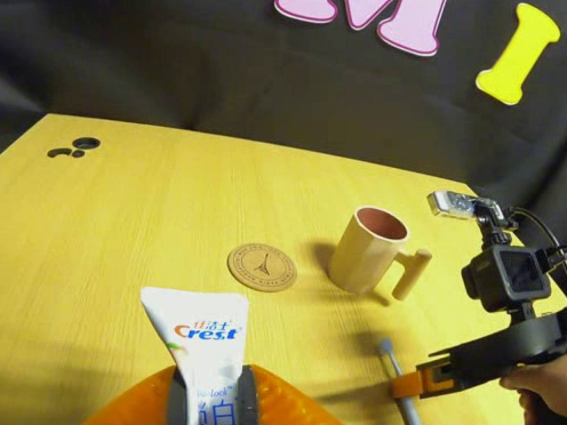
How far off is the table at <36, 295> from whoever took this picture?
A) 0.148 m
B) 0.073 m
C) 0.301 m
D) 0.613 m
C) 0.301 m
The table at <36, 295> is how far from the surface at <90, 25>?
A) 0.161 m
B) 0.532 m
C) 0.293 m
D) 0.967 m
B) 0.532 m
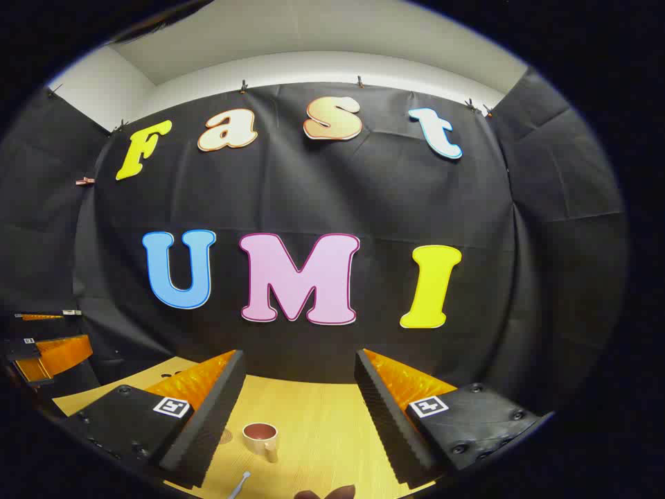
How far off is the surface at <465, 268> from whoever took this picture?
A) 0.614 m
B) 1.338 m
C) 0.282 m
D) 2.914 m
A) 0.614 m
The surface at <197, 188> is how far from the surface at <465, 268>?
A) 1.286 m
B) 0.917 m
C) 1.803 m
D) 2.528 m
B) 0.917 m
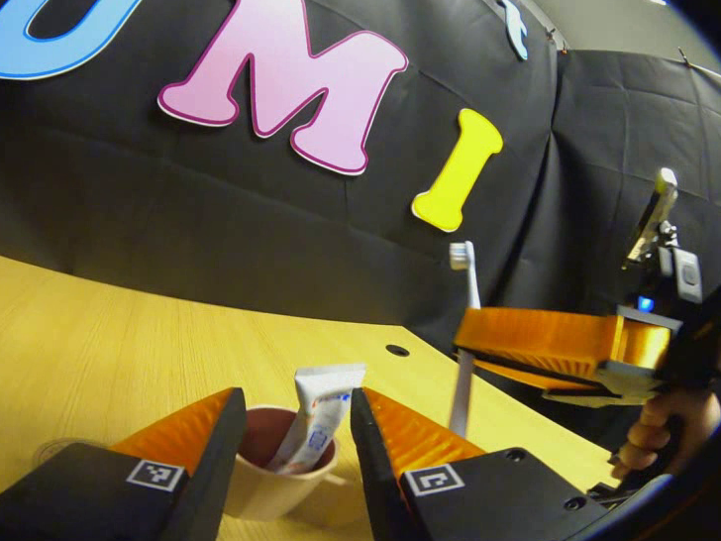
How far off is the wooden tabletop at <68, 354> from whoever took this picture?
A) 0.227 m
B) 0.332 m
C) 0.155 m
A) 0.227 m
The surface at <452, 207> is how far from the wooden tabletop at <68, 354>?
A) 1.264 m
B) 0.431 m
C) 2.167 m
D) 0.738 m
D) 0.738 m
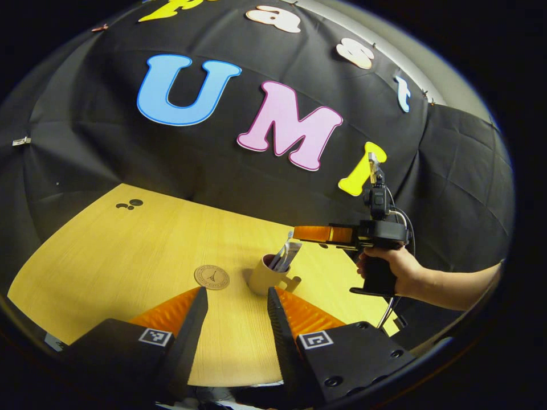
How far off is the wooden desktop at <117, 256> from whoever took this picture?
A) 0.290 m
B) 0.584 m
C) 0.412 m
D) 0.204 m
A) 0.290 m
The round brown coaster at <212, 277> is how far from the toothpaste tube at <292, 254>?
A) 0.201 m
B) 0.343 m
A) 0.201 m
